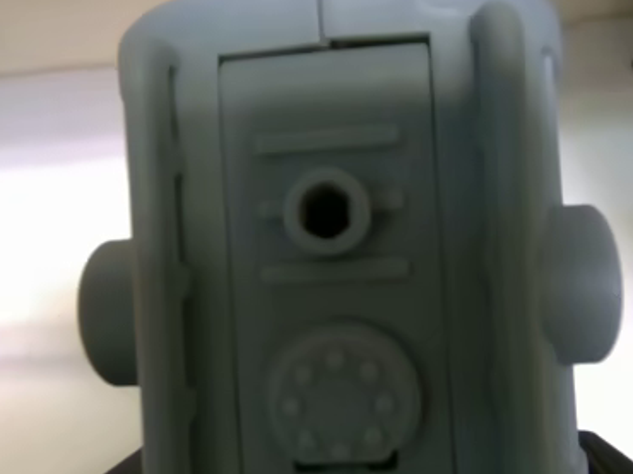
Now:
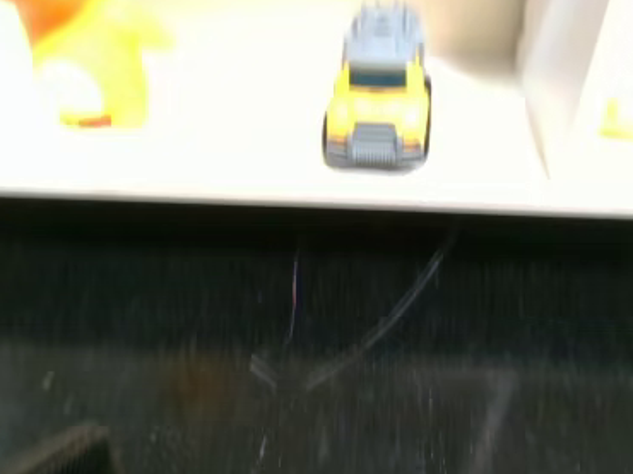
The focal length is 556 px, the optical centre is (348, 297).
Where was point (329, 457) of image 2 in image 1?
out of view
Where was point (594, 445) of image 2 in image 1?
out of view
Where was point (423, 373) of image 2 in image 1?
out of view
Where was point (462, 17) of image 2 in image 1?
out of view
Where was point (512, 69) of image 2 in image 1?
out of view
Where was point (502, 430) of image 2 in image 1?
out of view
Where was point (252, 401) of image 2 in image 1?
out of view
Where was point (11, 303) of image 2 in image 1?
out of view
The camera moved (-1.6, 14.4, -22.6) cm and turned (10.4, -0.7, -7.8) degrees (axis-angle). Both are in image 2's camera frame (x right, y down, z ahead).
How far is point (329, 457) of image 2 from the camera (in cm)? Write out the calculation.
In image 1: out of view, so can't triangulate
Depth ≈ 30.7 cm
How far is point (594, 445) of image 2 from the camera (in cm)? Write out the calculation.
In image 1: out of view, so can't triangulate
Depth ≈ 31.2 cm
